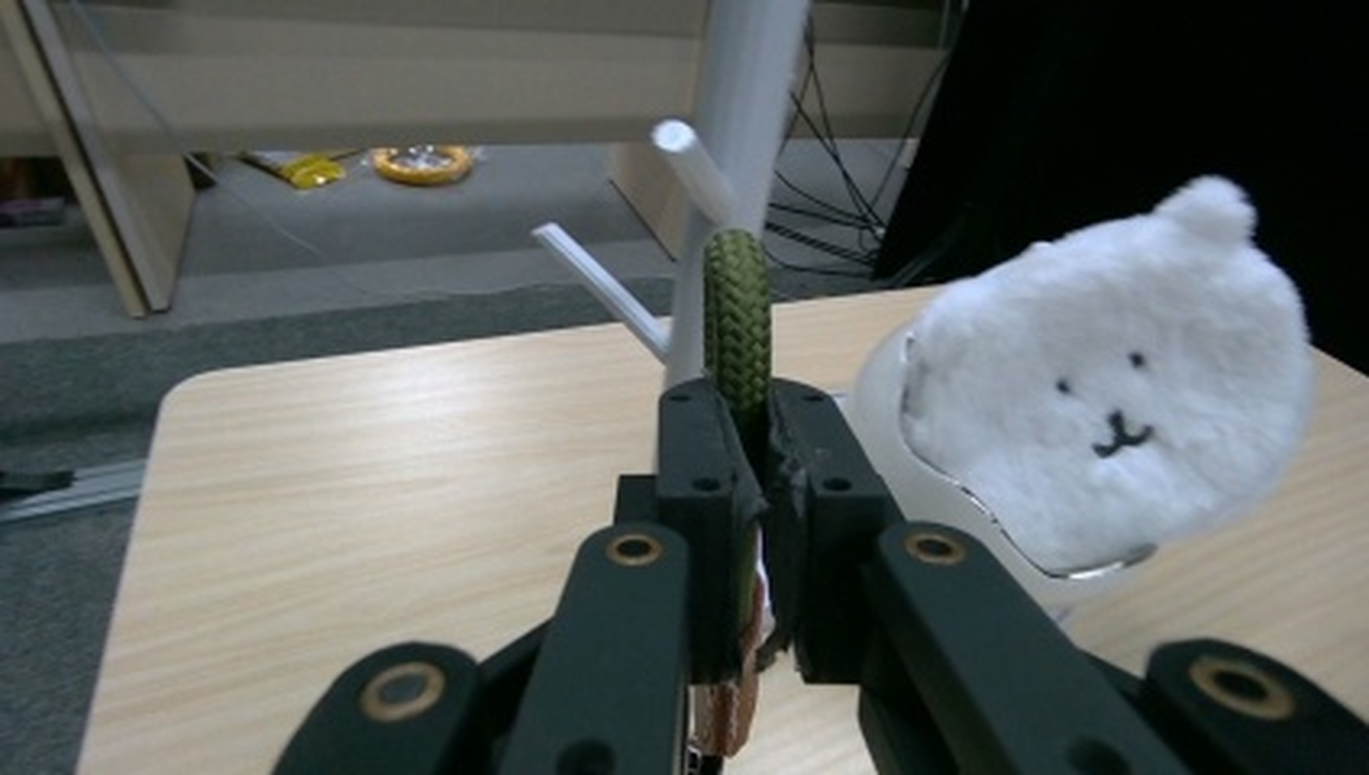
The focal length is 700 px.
**Question:** Check whether the plush toy measures more than 28 centimetres from side to side.
**Answer:** no

**Question:** Find the depth of the plush toy. In cm, please.
**Answer:** 25.4

